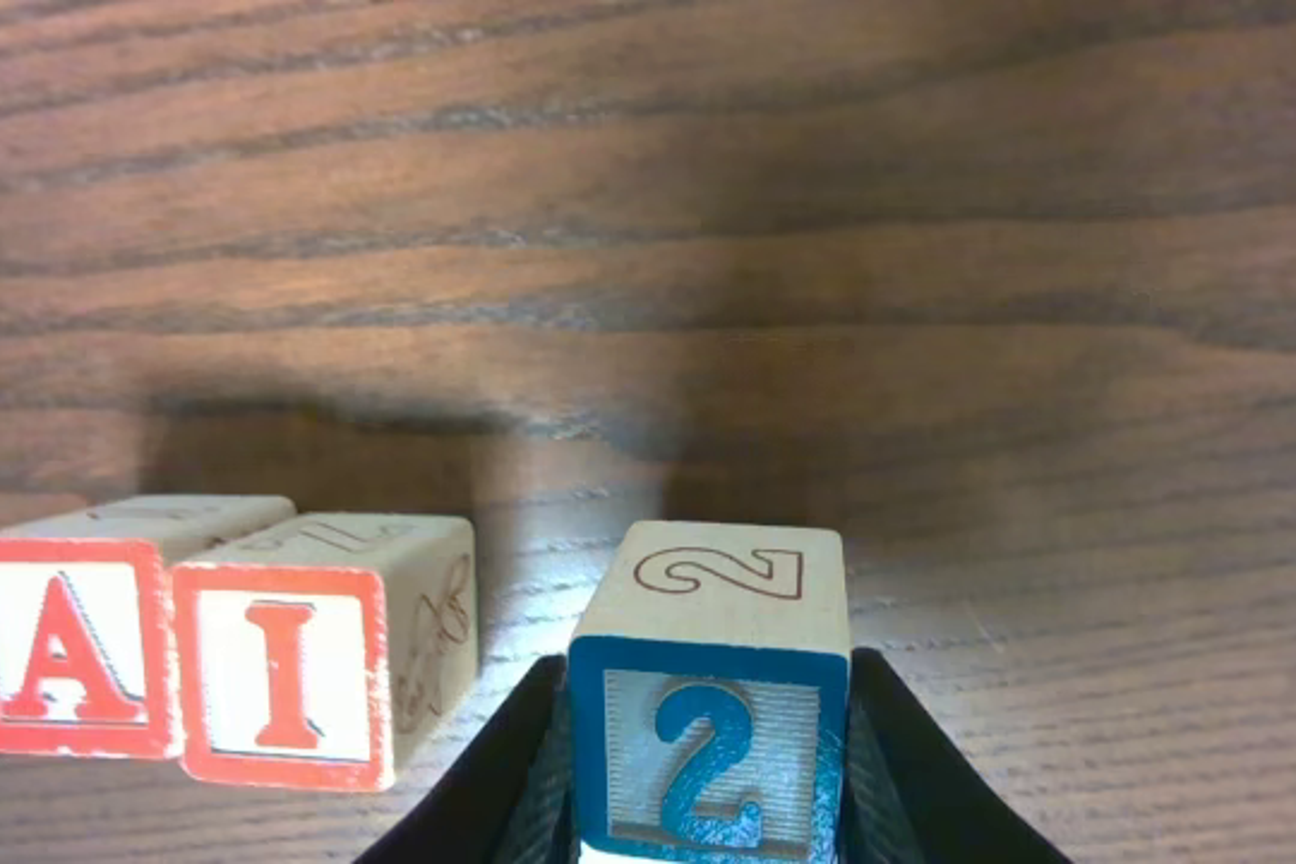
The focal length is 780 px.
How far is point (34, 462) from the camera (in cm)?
13.4
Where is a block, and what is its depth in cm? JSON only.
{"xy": [709, 656], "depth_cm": 7.9}
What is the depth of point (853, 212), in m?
0.115
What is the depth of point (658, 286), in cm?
11.9
